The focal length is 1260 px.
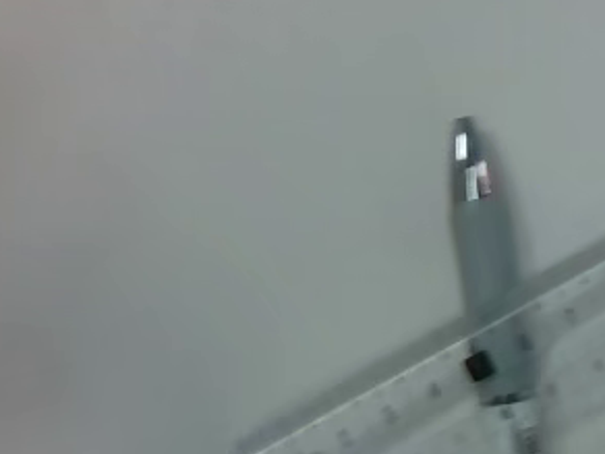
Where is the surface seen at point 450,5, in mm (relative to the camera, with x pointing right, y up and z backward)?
(29, 43, -251)

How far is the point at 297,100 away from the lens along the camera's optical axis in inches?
10.24

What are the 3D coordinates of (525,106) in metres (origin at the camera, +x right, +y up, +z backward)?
(0.043, 0.023, -0.247)

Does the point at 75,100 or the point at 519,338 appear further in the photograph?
the point at 75,100

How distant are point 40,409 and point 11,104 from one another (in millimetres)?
67

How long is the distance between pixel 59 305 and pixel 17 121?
0.04 m

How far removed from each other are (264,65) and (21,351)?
3.30 inches

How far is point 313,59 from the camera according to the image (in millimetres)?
259

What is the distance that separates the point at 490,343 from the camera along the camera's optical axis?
0.25 meters

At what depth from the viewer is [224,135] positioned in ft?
0.87

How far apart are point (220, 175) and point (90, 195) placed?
30mm

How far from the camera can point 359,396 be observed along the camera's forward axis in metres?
0.26

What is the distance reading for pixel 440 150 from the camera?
25.2 centimetres

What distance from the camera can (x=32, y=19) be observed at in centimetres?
27.6

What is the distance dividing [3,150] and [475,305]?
109mm

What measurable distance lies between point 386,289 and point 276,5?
0.06 m

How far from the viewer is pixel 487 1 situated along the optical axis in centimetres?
24.9

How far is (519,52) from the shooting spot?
247 millimetres

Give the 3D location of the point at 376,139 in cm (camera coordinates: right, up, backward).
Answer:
(1.5, 1.8, -25.6)
